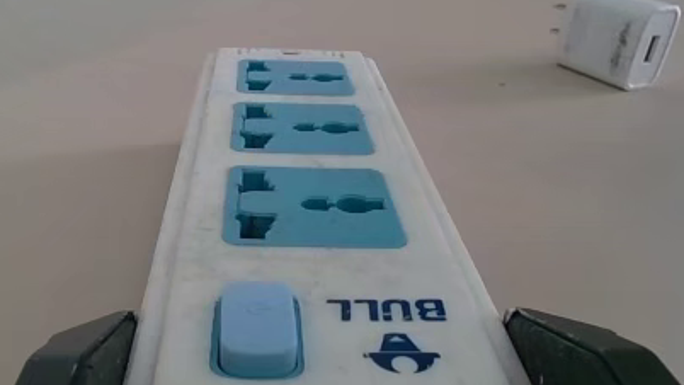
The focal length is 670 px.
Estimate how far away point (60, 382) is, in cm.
7.4
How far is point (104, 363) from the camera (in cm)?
8.4
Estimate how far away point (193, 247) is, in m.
0.117
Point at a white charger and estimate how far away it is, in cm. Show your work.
Position in the image: (618, 34)
Opposite edges: (565, 19), (668, 53)
Apparent size = √((668 - 565)² + (53 - 19)²) = 108 px
Actual size ≈ 5.0 cm
Distance from the camera = focal length · actual size / apparent size = 670 · 5.0 / 108 = 31.0 cm
